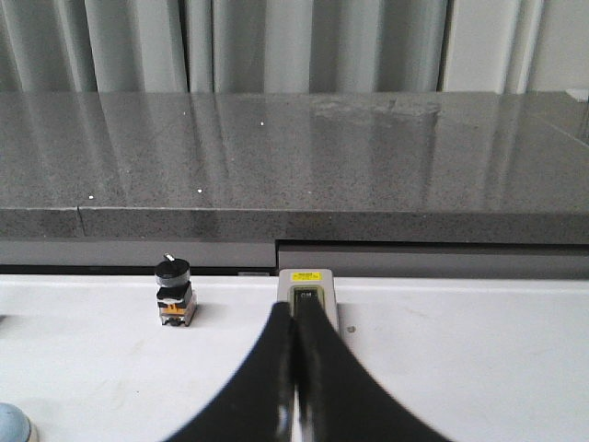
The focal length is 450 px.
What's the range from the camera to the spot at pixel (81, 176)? 61 centimetres.
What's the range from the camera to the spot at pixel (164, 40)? 103 centimetres.
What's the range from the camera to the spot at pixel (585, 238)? 51 centimetres.
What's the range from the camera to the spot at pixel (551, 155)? 67 centimetres.
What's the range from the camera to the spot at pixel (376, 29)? 102 centimetres.
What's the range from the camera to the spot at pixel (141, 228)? 53 centimetres.
